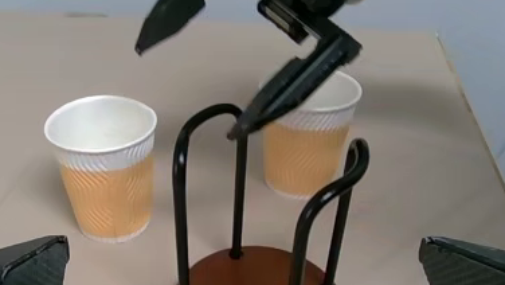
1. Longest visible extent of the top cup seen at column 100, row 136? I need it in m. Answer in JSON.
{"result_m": 0.10}
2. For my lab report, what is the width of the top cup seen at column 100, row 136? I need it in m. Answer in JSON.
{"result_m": 0.06}
